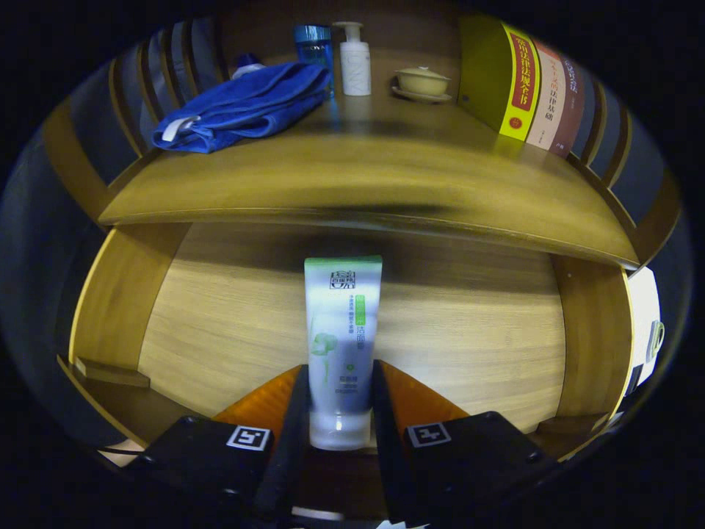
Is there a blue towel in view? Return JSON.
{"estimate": true}
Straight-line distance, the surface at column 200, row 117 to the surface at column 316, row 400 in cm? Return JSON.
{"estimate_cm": 28.6}
